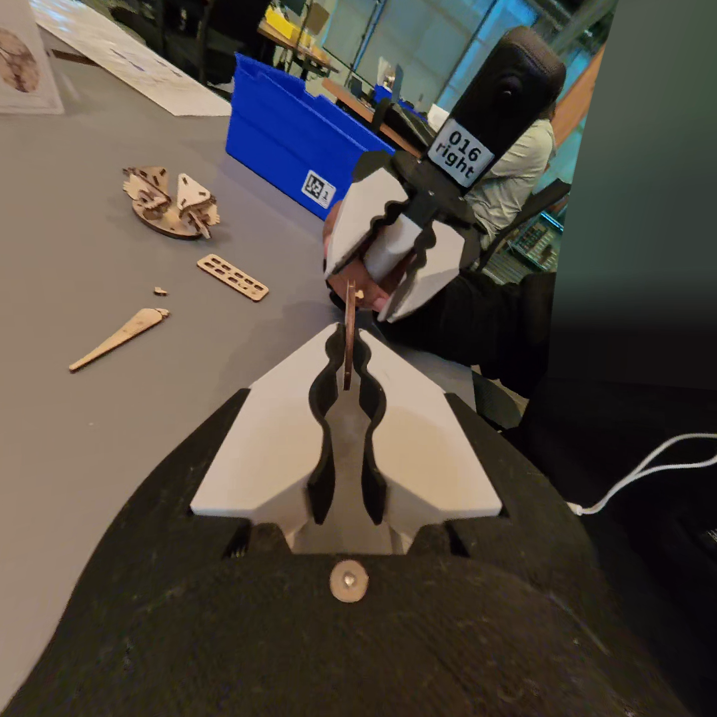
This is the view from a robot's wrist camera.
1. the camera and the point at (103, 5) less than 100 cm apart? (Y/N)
N
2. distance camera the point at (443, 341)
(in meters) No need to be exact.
around 0.34 m
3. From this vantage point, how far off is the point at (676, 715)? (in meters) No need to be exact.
around 0.04 m
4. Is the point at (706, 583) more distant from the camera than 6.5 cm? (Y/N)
Y
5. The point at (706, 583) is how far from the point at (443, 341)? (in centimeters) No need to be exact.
around 24 cm
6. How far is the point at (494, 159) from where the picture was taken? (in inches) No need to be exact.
around 9 in
